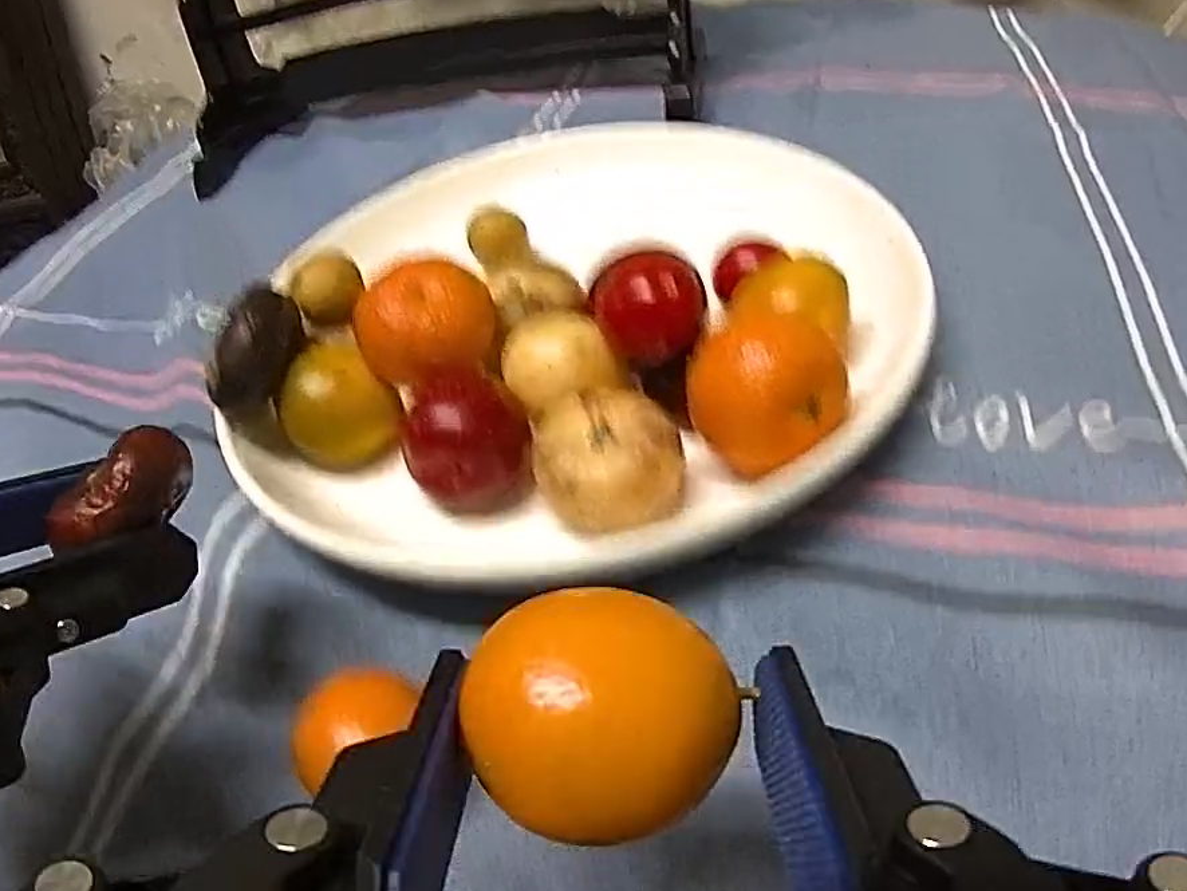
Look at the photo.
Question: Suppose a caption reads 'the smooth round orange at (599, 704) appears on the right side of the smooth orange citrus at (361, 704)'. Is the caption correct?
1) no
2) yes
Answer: 2

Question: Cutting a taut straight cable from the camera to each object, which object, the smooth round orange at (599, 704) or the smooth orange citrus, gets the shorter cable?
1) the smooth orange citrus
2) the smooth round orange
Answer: 2

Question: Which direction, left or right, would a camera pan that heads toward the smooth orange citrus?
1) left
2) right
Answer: 1

